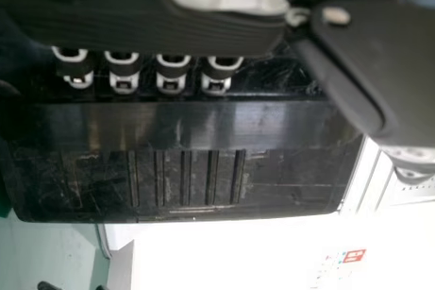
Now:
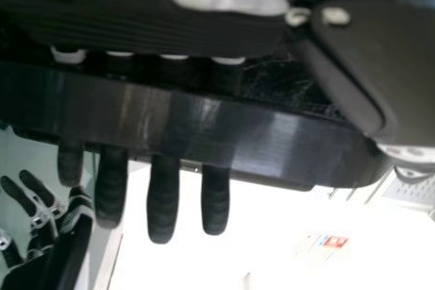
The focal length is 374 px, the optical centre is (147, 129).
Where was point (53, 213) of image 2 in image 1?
out of view
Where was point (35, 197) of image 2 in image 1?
out of view
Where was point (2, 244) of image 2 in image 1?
out of view
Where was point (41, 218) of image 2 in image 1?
out of view
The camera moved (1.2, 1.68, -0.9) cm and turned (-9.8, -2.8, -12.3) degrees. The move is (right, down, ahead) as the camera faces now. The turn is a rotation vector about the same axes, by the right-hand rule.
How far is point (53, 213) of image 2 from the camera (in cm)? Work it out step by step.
In image 1: out of view, so can't triangulate
Estimated depth ≈ 25.3 cm
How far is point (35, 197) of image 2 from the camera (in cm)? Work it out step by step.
In image 1: out of view, so can't triangulate
Estimated depth ≈ 25.4 cm
